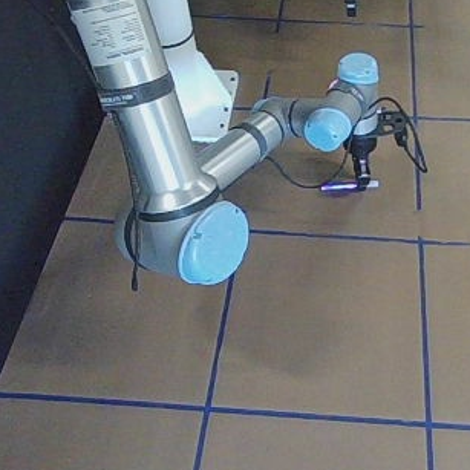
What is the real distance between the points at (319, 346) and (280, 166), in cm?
47.8
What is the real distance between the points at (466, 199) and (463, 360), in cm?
40.5
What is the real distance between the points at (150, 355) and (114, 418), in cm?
13.0
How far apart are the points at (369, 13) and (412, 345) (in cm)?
111.5
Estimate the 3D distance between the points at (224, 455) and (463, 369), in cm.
46.4
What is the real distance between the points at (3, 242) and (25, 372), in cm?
31.0
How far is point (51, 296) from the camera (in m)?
1.154
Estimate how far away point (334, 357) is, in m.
1.080
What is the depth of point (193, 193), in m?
0.735
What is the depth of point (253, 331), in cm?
111.4
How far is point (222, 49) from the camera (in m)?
1.629
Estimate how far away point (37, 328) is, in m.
1.115
